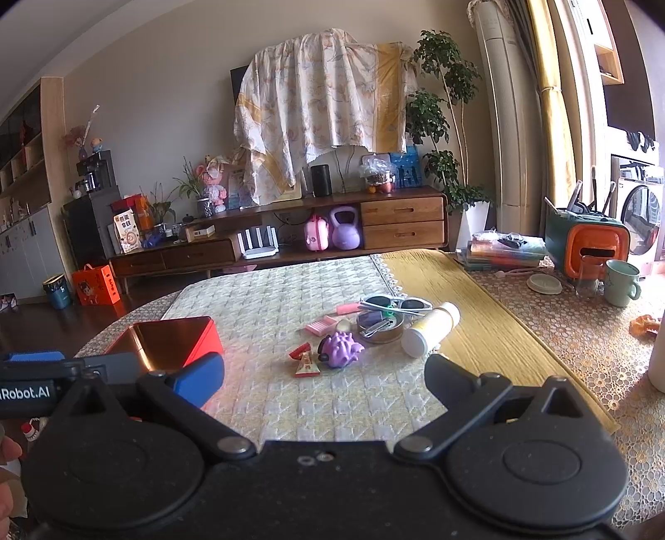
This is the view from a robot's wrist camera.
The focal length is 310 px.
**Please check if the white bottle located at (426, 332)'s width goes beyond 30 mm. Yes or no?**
yes

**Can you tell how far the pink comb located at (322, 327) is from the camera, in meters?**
Roughly 0.520 m from the viewpoint.

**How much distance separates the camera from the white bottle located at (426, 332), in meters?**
Around 0.395 m.

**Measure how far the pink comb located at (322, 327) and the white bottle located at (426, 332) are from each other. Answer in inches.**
My estimate is 7.4 in.

